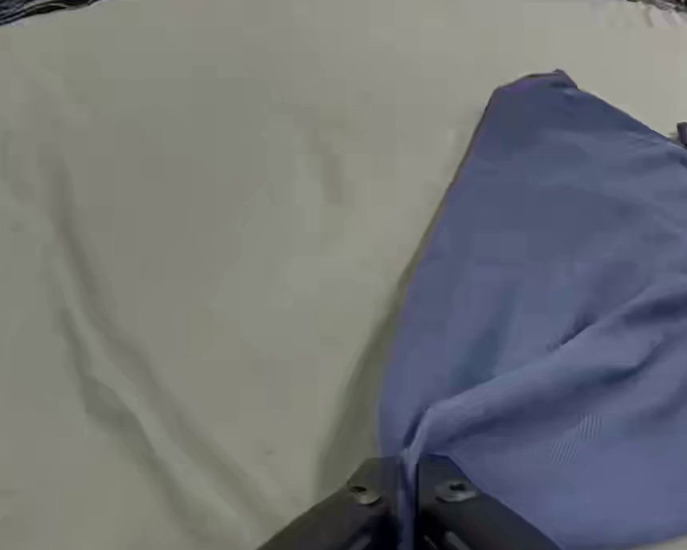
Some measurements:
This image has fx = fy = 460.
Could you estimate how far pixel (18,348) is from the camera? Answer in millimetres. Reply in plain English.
The distance from the camera to pixel (18,348) is 222 millimetres.
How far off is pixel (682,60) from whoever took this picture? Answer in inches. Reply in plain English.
From the lens, pixel (682,60) is about 22.2 inches away.
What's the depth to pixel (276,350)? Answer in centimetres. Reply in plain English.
Pixel (276,350) appears at a camera distance of 22.6 centimetres.
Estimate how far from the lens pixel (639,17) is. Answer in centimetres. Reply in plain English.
The camera sees pixel (639,17) at a depth of 72.5 centimetres.
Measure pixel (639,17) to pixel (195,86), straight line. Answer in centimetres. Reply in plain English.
The segment joining pixel (639,17) and pixel (195,86) has a length of 89.8 centimetres.
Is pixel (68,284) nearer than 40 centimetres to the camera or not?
yep
